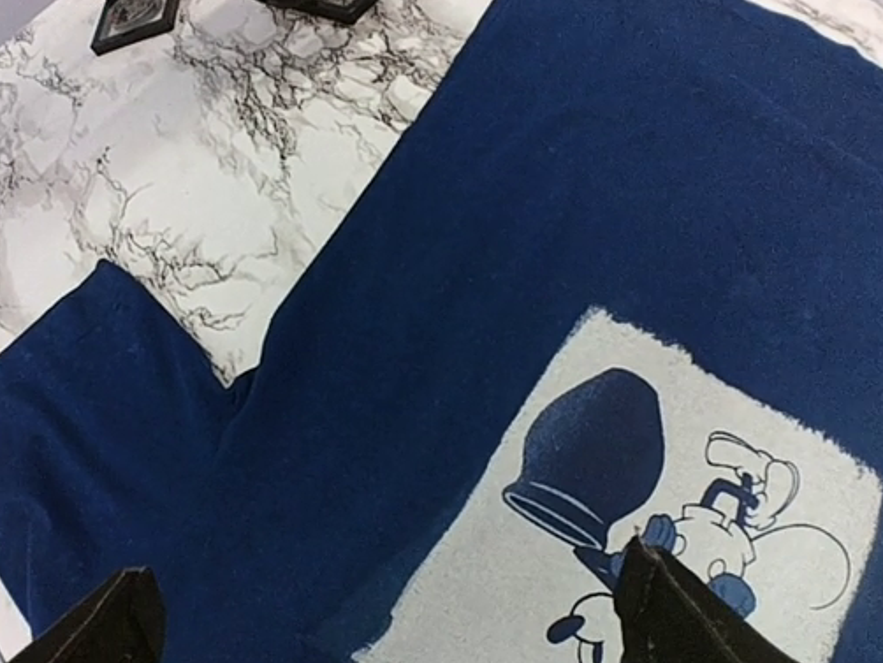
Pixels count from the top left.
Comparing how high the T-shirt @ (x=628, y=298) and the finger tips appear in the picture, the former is higher.
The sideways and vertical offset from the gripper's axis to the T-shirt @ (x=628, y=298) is 116 millimetres right and 24 millimetres down.
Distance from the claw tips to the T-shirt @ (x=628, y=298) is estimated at 206 millimetres.
